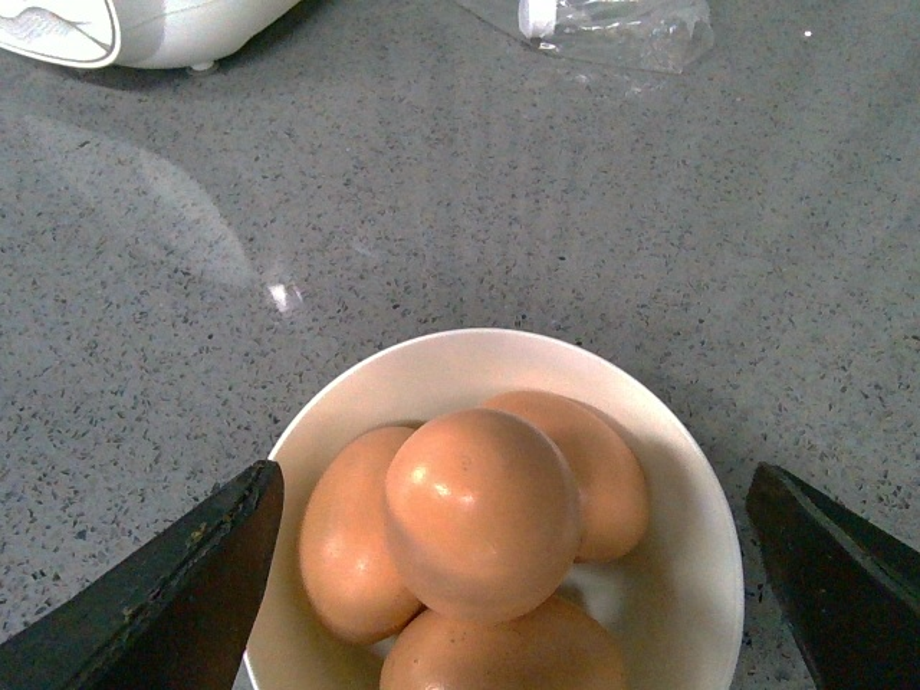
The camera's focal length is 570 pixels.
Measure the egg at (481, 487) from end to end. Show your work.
True span ≈ 4.4 cm
Edge pixels: (478, 408), (488, 621)
Span in pixels = sqrt((488 - 478)^2 + (621 - 408)^2) = 213 px
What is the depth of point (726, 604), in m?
0.129
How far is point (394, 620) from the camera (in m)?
0.138
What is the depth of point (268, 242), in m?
0.259
